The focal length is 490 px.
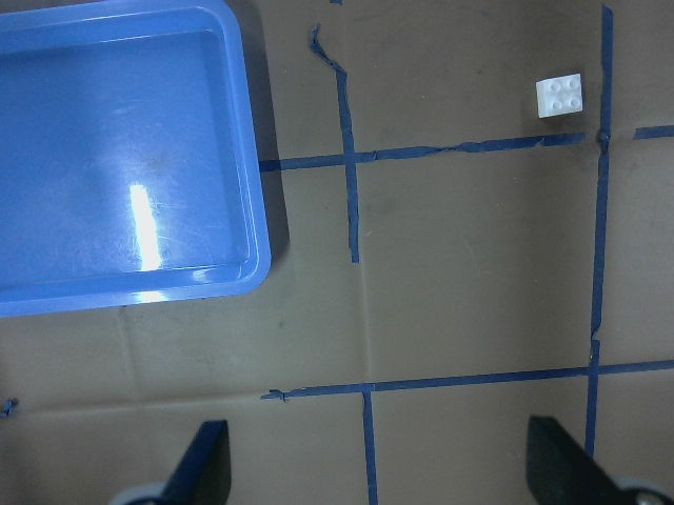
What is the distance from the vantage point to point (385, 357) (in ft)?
1.663

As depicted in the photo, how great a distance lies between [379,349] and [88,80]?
0.380 meters

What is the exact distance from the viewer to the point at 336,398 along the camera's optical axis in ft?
1.702

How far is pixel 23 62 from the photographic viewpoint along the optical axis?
1.450 ft

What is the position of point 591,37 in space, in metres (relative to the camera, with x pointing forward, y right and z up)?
(0.434, 0.222, 0.190)

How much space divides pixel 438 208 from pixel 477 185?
0.043 meters

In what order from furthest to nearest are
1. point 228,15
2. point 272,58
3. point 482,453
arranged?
point 482,453
point 272,58
point 228,15

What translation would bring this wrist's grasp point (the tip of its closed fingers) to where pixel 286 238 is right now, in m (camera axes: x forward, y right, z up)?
(0.318, -0.066, 0.071)

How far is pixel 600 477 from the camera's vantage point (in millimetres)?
111

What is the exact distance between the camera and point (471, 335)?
1.643 ft

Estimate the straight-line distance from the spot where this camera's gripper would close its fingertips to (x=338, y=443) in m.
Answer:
0.402

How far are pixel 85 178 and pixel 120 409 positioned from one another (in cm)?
24.9

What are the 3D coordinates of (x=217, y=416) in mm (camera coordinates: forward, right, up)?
(525, -136, -180)

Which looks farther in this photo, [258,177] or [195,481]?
[258,177]

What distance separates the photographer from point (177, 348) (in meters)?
0.508

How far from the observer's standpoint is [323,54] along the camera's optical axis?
0.438 meters

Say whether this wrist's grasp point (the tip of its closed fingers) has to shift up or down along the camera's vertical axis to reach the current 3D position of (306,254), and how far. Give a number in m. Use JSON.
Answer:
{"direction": "up", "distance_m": 0.055}

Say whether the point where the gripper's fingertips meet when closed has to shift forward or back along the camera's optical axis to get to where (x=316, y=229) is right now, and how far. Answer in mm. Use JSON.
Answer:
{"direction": "forward", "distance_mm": 316}

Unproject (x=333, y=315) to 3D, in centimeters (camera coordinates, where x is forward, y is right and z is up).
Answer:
(49.6, -1.0, -6.7)

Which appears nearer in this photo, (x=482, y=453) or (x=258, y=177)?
(x=258, y=177)

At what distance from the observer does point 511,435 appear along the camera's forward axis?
52.8cm

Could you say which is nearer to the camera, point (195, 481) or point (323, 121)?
point (195, 481)

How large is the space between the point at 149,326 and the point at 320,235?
20.3 cm

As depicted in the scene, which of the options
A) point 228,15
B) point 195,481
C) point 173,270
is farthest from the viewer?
point 173,270

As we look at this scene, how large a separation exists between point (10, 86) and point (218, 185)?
21.0 cm

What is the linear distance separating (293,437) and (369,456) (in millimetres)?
86

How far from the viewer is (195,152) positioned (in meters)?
0.459
